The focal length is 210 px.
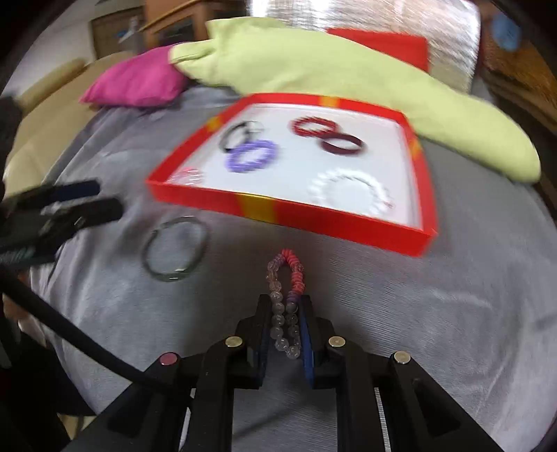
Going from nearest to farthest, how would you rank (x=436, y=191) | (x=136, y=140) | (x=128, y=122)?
(x=436, y=191), (x=136, y=140), (x=128, y=122)

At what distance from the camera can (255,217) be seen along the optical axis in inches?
6.69

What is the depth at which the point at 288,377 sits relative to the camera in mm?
103

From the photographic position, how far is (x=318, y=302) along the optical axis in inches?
5.06

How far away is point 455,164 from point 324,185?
23.5 cm

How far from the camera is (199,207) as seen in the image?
0.186m

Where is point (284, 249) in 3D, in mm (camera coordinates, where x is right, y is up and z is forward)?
(1, -3, 153)

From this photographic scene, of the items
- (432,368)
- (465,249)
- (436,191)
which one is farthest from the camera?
(436,191)

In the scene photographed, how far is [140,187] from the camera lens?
0.729ft

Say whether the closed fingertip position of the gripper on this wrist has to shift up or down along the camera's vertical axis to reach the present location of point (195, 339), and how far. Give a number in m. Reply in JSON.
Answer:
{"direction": "down", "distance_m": 0.023}

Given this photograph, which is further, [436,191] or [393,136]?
[393,136]

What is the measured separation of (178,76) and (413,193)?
594mm

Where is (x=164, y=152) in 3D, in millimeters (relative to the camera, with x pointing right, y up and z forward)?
(-180, 141, 270)

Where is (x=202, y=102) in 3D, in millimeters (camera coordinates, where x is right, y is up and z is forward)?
(-204, 365, 431)

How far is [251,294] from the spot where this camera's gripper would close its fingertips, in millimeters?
22

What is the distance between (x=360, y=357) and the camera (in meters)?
0.066

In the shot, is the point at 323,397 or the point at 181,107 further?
the point at 181,107

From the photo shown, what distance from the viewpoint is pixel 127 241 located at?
6.73 inches

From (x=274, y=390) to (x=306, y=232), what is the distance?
0.366 feet

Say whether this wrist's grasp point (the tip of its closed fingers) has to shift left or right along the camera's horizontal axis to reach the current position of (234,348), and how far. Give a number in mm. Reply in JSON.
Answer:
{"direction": "left", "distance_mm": 19}

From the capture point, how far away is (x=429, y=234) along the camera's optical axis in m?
0.119

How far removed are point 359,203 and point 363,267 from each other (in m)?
0.059

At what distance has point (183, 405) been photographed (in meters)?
0.053

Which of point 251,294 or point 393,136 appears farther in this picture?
point 393,136

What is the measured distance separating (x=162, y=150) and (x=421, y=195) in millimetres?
352

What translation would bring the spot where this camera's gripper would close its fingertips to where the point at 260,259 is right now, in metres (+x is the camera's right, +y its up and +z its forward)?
(-0.016, 0.026, 0.020)

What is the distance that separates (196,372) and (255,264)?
9.1cm
